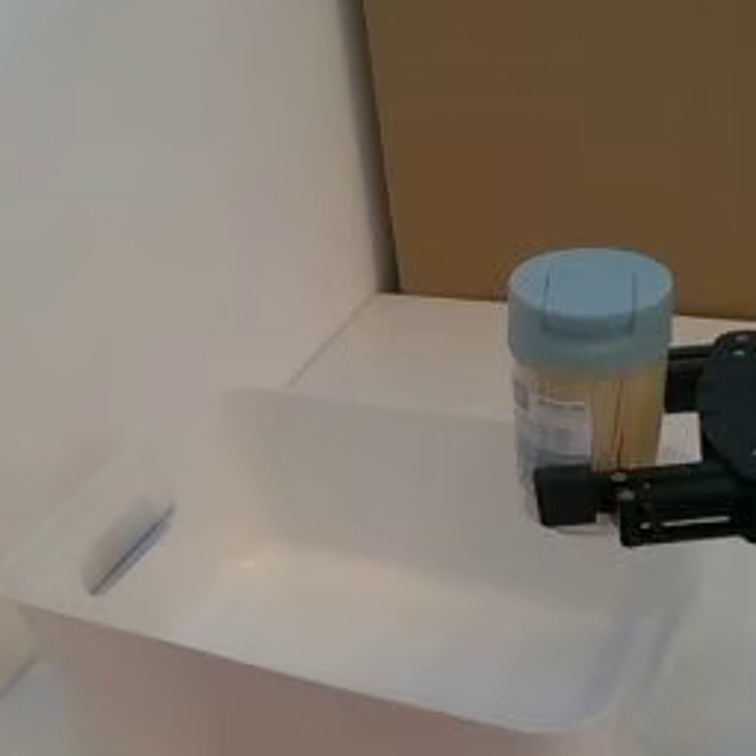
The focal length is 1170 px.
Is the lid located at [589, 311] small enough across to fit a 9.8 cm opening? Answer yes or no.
yes
